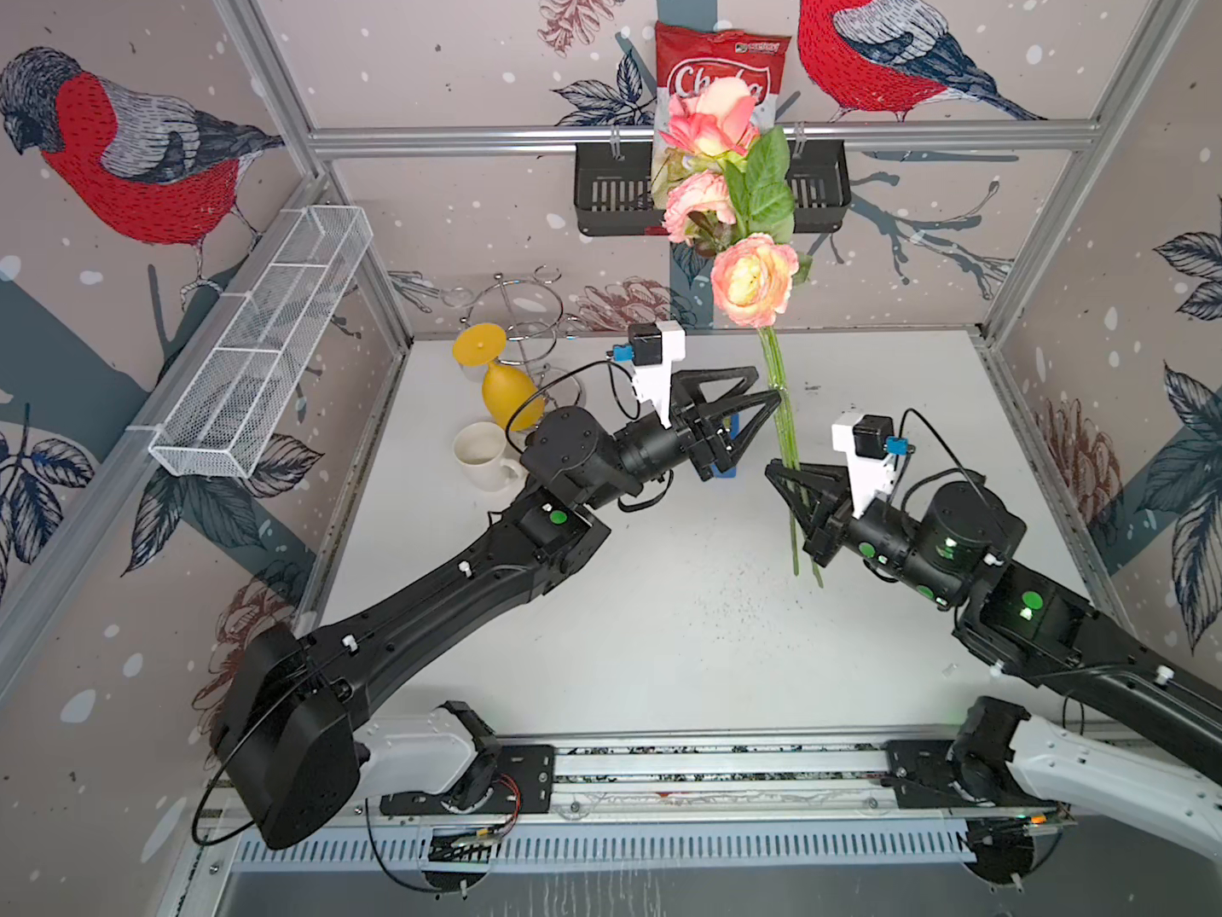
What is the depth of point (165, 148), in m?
0.72
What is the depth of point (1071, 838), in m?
0.70
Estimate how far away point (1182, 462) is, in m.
0.81
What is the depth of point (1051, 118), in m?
0.95
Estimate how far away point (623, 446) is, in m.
0.57
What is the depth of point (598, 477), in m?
0.54
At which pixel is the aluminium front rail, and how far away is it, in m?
(811, 776), 0.759 m
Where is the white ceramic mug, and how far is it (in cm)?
(478, 449), 98.4 cm
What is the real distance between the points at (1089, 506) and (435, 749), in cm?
100.2
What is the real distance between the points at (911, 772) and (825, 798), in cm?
10.8
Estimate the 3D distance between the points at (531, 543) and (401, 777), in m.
0.24
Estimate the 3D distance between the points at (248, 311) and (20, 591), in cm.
36.9
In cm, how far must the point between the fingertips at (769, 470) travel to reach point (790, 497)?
3.6
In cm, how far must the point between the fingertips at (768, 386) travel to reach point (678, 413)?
9.6
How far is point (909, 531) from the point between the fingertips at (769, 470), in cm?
14.6
